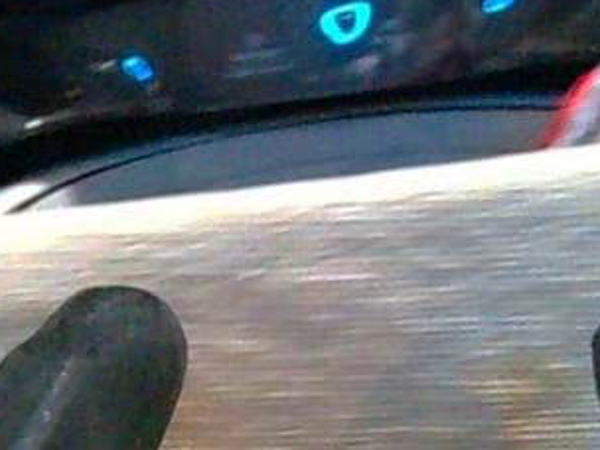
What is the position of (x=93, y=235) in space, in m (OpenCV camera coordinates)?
(-0.041, 0.002, 0.163)

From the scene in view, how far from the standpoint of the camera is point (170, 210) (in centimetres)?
16.2

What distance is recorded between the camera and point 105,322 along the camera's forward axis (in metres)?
0.089

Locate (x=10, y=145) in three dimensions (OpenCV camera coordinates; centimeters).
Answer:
(-21.0, -5.7, 59.1)

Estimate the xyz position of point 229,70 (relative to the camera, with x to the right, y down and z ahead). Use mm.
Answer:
(-54, -119, 627)

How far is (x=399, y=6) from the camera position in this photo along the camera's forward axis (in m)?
0.611

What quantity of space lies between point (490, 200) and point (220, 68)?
49.6 centimetres

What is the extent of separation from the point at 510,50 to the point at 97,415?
594 millimetres

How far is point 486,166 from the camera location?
0.159 m

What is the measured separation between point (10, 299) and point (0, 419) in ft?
0.316

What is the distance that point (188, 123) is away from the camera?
654 millimetres

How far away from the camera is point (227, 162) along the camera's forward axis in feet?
2.237

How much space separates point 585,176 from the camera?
154mm

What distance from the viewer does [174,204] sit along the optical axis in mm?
164

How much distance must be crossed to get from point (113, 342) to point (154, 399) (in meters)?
0.013

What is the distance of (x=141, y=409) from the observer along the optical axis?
0.092 metres
